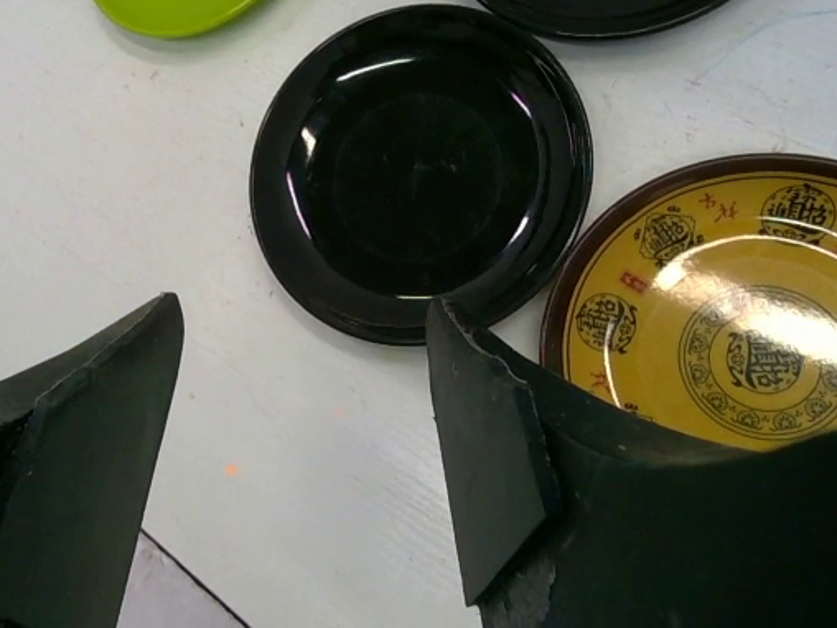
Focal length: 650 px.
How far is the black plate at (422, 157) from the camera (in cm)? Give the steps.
True span ≈ 14.8 cm
Edge pixels: (254, 219), (587, 125)
Apparent span = sqrt((587 - 254)^2 + (219 - 125)^2) = 346 px
Distance from the camera = focal length * true span / apparent span = 650 * 14.8 / 346 = 27.8 cm
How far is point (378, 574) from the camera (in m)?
0.272
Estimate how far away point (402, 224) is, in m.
0.289
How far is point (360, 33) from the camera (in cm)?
29.7
